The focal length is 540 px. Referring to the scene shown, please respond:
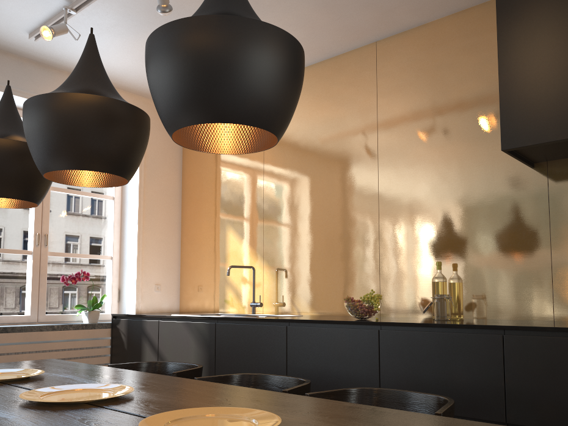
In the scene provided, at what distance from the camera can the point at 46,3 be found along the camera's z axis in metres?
3.39

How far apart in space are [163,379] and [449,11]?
9.08ft

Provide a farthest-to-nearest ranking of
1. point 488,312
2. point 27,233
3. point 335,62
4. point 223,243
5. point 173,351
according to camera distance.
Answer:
point 27,233 > point 223,243 > point 335,62 > point 173,351 > point 488,312

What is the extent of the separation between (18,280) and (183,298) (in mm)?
47371

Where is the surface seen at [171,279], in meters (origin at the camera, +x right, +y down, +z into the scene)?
(-1.02, 0.60, 4.90)

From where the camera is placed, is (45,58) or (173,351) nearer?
(173,351)

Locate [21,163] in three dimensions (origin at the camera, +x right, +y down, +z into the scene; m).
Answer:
(-1.06, -0.20, 2.21)

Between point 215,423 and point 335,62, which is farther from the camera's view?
point 335,62

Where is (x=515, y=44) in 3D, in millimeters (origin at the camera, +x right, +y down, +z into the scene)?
(1133, -824, 2692)

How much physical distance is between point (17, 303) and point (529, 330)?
50.5m

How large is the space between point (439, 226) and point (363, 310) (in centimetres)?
77

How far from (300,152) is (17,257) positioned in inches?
1921

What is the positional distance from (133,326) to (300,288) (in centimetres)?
134

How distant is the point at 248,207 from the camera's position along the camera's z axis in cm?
448

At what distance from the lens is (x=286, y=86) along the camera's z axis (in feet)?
4.36

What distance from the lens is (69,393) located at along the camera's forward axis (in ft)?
6.01

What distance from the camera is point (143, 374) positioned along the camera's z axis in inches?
90.9

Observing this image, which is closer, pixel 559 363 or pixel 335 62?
pixel 559 363

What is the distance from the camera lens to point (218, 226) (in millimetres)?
4699

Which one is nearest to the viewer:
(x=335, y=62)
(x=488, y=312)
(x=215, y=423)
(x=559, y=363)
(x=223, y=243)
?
(x=215, y=423)

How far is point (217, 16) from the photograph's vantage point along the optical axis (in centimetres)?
125

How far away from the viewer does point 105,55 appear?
4.07 metres

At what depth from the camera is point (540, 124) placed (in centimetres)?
256
